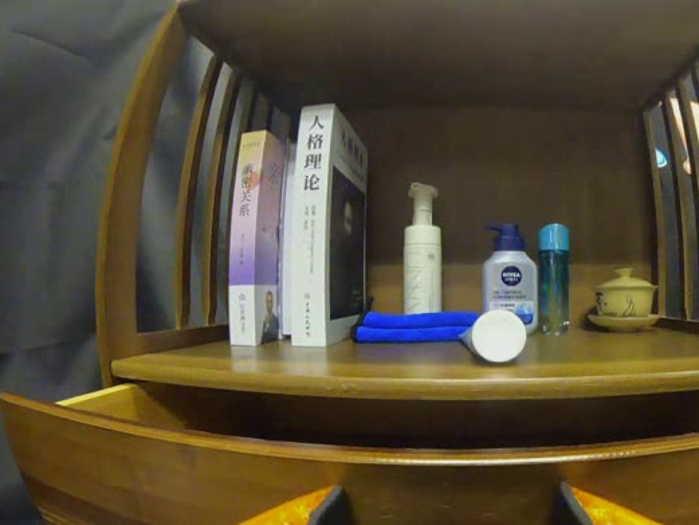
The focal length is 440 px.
distance camera to the spot at <297, 262> = 41.2 cm
the saucer located at <624, 324> camera depth = 41.8 cm
the tall white pump bottle located at <423, 253>-the folded blue cloth located at <413, 322> closer to camera = the folded blue cloth
